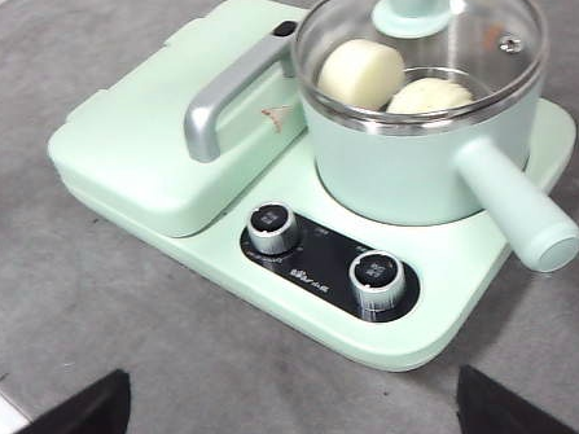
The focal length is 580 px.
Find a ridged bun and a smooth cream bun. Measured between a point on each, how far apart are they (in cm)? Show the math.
Ridged bun: pixel (431, 96), depth ~ 37.3 cm
Smooth cream bun: pixel (360, 71), depth ~ 39.7 cm
Offset across the image ~ 4.8 cm
Depth offset = 39.7 - 37.3 = 2.4 cm
Total distance = sqrt(offset across the image**2 + depth offset**2) = sqrt(4.8**2 + 2.4**2) = 5.4 cm
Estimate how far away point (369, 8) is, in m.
0.403
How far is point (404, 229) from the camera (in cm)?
39.3
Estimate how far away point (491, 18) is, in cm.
38.1
